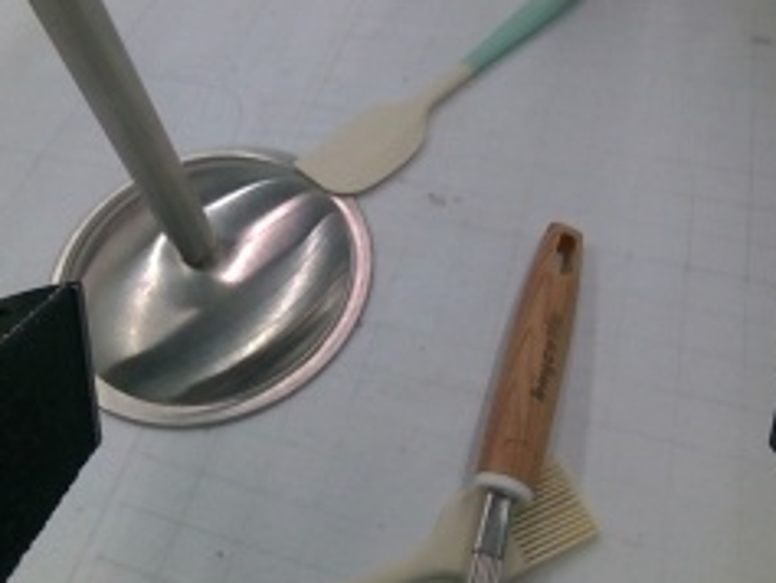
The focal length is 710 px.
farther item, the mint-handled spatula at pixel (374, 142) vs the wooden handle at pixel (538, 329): The mint-handled spatula.
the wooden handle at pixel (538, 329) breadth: 0.02 meters.
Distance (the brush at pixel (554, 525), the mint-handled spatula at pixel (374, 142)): 0.20 meters.
